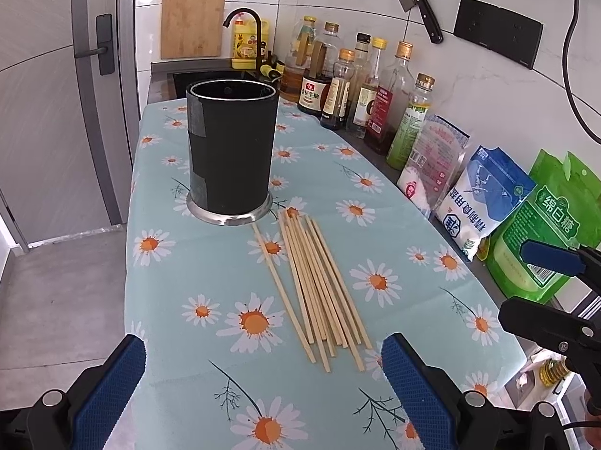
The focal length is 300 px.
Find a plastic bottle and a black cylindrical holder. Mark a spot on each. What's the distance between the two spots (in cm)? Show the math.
Plastic bottle: pixel (419, 103), depth ≈ 44.5 cm
Black cylindrical holder: pixel (231, 115), depth ≈ 27.7 cm
Gap across the image ≈ 35.3 cm
Depth gap = 44.5 − 27.7 = 16.8 cm
Total distance = √(gap across the image² + depth gap²) = √(35.3² + 16.8²) = 39.1 cm
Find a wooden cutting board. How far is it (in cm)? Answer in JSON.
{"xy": [183, 17], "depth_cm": 85.2}
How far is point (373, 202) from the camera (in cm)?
44.4
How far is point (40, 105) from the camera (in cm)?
89.9
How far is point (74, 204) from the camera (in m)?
1.342
